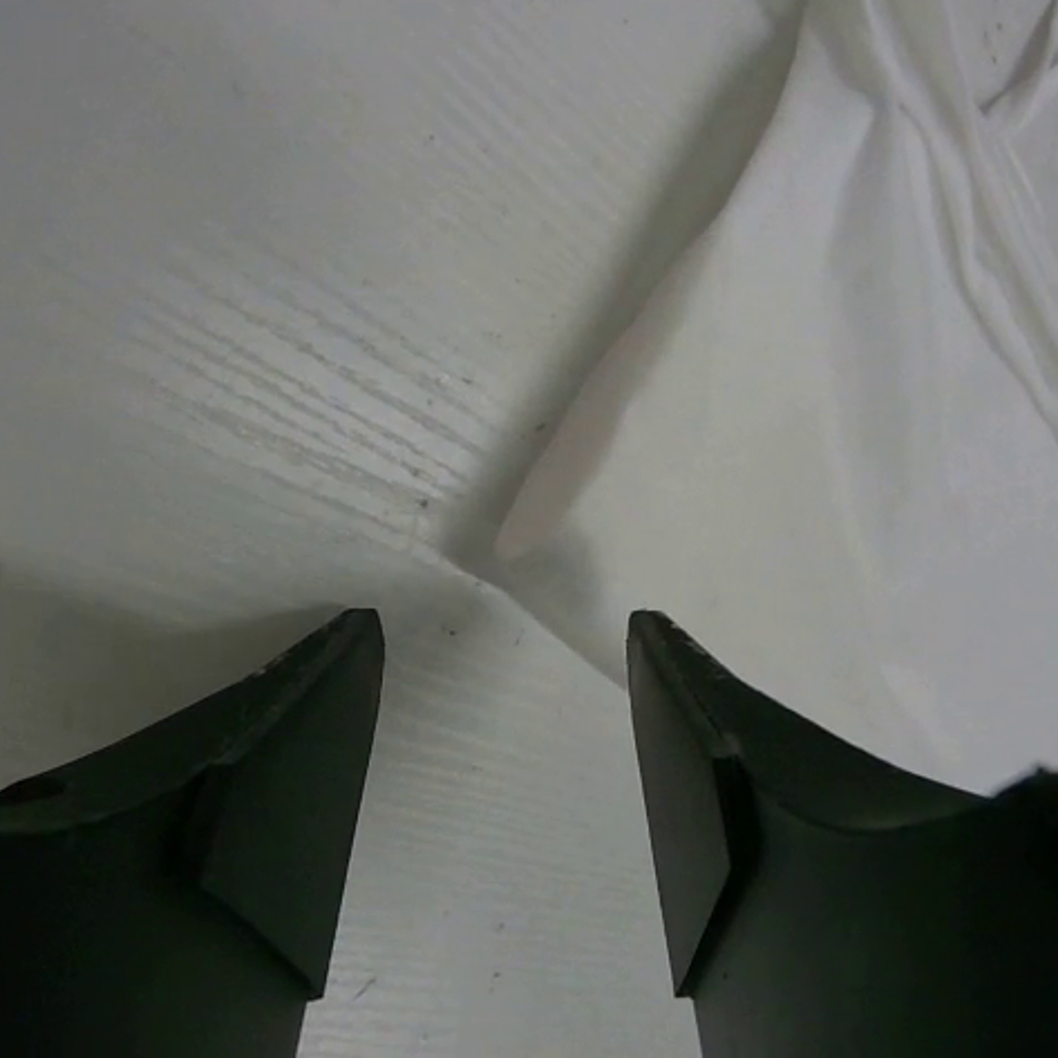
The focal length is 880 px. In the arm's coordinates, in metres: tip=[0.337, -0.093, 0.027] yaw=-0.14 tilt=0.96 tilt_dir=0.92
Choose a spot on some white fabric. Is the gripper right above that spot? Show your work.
White fabric: at (860, 452)
Going straight down, the gripper lands at: (451, 616)
Gap right in the image ≈ 0.119 m
Gap up in the image ≈ 0.031 m
Image right, in the arm's axes = (cos(yaw), sin(yaw)) = (cos(-0.14), sin(-0.14)) = (0.990, -0.140)
Image up, in the arm's axes = (-sin(yaw), cos(yaw)) = (0.140, 0.990)
Move = gap right · image right + gap up · image up = 0.119 · (0.990, -0.140) + 0.031 · (0.140, 0.990) = (0.122, 0.014) m
New position = tip + move = (0.337, -0.093) + (0.122, 0.014) = (0.459, -0.079) m
Distance to move = √(0.122² + 0.014²) = 0.123 m
Lined up (within 0.02 m)? 0.123 ≥ 0.02, so no
